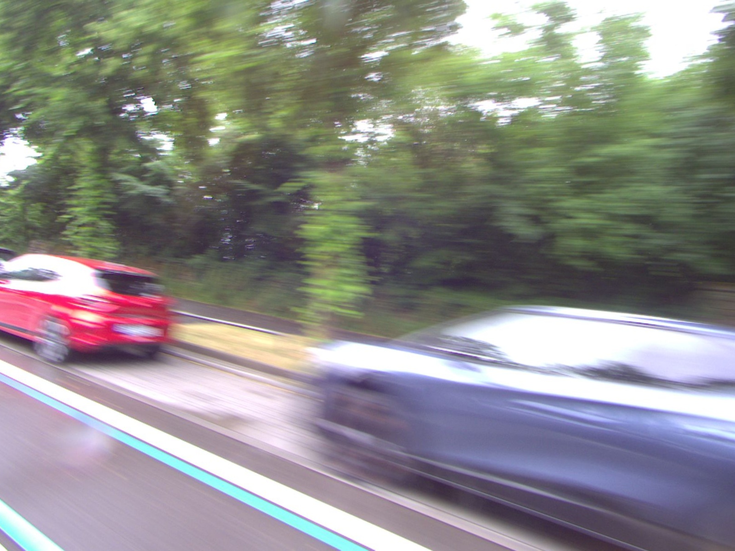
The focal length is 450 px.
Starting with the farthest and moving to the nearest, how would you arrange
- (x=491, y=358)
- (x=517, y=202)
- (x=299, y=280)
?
(x=299, y=280), (x=517, y=202), (x=491, y=358)

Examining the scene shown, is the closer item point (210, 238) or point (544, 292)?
point (544, 292)

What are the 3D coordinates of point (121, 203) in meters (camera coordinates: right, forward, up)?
(-11.02, 20.00, 3.12)

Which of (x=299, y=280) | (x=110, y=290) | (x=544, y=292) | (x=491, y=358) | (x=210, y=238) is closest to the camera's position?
(x=491, y=358)

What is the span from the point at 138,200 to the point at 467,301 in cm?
1389

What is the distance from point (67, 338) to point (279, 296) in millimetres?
9247

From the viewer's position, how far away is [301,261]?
1680 centimetres

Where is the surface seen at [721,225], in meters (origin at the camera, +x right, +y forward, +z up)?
(8.20, 10.85, 1.11)

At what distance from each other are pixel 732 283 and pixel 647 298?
1703 millimetres

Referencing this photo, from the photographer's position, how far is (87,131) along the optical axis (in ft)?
38.5

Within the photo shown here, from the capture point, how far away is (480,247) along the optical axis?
42.5 feet

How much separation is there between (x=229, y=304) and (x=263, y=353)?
857cm

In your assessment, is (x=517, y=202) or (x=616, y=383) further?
(x=517, y=202)

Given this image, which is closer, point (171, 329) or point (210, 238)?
point (171, 329)

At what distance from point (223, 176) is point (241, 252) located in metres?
2.88

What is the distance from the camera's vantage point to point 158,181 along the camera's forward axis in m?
19.1

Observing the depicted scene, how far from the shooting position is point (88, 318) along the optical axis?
19.2ft

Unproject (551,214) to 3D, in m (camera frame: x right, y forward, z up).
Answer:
(4.49, 11.34, 1.44)

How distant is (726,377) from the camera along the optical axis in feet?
11.8

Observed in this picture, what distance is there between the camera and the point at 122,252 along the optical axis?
65.2 feet

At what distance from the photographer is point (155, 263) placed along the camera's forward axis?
1896 centimetres

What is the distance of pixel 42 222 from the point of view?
1106 inches

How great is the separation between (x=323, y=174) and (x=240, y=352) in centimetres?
329
